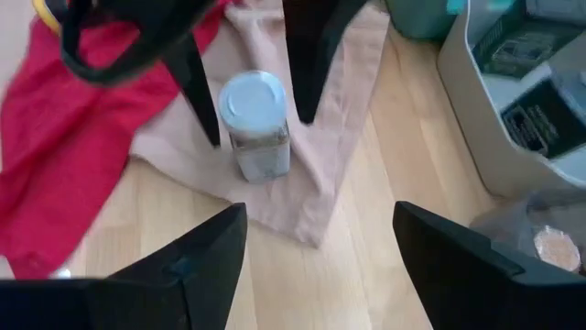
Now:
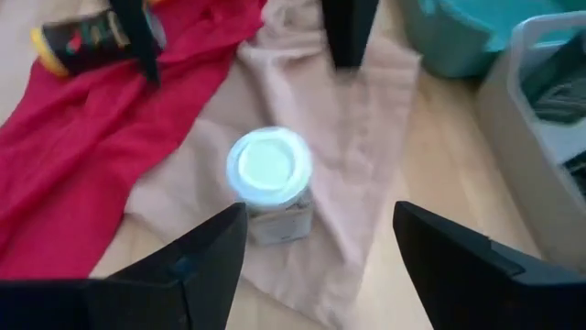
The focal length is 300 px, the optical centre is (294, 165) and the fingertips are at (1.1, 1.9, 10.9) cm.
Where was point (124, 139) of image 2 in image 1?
[125, 93]
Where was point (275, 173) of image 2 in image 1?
[258, 107]
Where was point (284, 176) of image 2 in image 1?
[264, 108]
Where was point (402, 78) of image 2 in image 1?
[374, 38]
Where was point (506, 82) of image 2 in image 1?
[462, 40]
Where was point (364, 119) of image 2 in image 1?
[340, 74]
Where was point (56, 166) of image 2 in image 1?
[63, 117]
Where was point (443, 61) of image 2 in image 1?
[411, 23]
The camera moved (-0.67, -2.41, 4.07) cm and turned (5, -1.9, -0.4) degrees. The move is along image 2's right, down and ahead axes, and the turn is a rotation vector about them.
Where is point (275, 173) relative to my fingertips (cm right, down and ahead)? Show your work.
Match in image 1: (258, 107)
Lens distortion: small
Corrected for the turn = (258, 107) rotated by (-5, 1.9, 0.4) degrees = (269, 134)
Parallax in y = 134 − 173 = -39 px
Pixels from centre = 134 − 165 = -31 px
Depth = (focal length × move down − pixels from centre × move ahead) ÷ parallax = (300 × (-2.41) − (-31) × 4.07) ÷ (-39) = (-723 − (-126.17)) ÷ (-39) = -596.83 ÷ (-39) = 15.3 cm
Right of the camera = (x − centre x) × depth ÷ focal length = (275 − 294) × 15.3 ÷ 300 = -1.0 cm
Down from the camera = (y − centre y) × depth ÷ focal length = (173 − 165) × 15.3 ÷ 300 = 0.4 cm
Offset = (right, down, depth) − fingertips = (-1.0, 0.4, 15.3) − (1.1, 1.9, 10.9) = (-2.1, -1.5, 4.4) cm
Between the fingers? no
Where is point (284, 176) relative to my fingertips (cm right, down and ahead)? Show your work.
Match in image 1: (264, 108)
Lens distortion: small
Corrected for the turn = (264, 108) rotated by (-5, 1.9, 0.4) degrees = (275, 135)
Parallax in y = 135 − 176 = -41 px
Pixels from centre = 135 − 165 = -30 px
Depth = (focal length × move down − pixels from centre × move ahead) ÷ parallax = (300 × (-2.41) − (-30) × 4.07) ÷ (-41) = (-723 − (-122.1)) ÷ (-41) = -600.9 ÷ (-41) = 14.7 cm
Right of the camera = (x − centre x) × depth ÷ focal length = (284 − 294) × 14.7 ÷ 300 = -0.5 cm
Down from the camera = (y − centre y) × depth ÷ focal length = (176 − 165) × 14.7 ÷ 300 = 0.5 cm
Offset = (right, down, depth) − fingertips = (-0.5, 0.5, 14.7) − (1.1, 1.9, 10.9) = (-1.6, -1.4, 3.8) cm
Between the fingers? no
